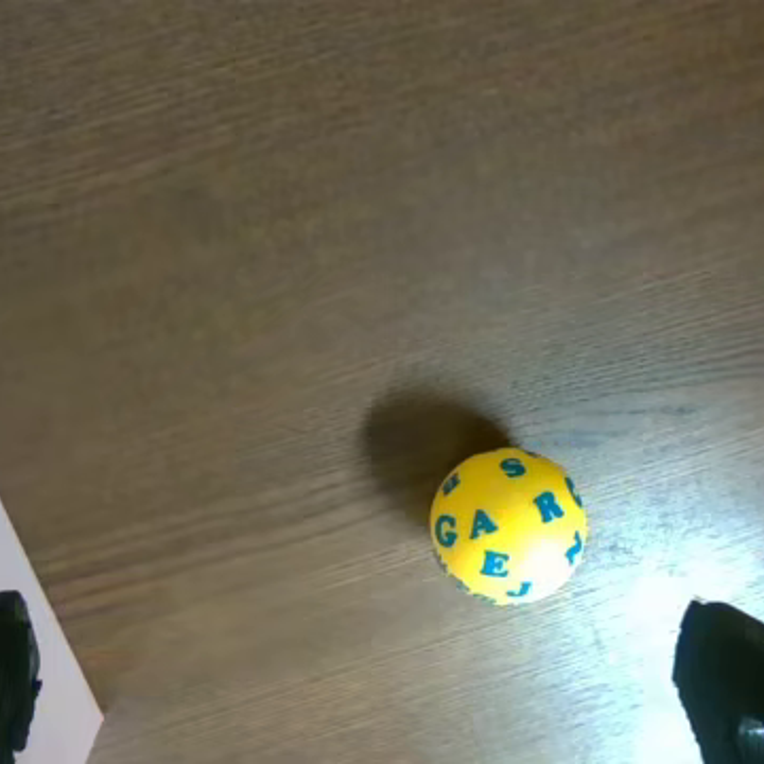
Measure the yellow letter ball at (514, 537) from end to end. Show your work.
True size ≈ 6.2 cm
Edges: (473, 455), (544, 598)
Apparent size = √((544 − 473)² + (598 − 455)²) = 160 px
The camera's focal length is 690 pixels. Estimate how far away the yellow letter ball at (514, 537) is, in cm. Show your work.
Depth = focal length × true size ÷ apparent size = 690 × 6.2 ÷ 160 = 26.7 cm
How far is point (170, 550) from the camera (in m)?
0.316
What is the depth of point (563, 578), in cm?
27.3
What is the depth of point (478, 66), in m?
0.297
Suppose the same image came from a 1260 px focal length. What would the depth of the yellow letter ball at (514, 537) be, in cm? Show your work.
Depth = focal length × true size ÷ apparent size = 1260 × 6.2 ÷ 160 = 48.8 cm
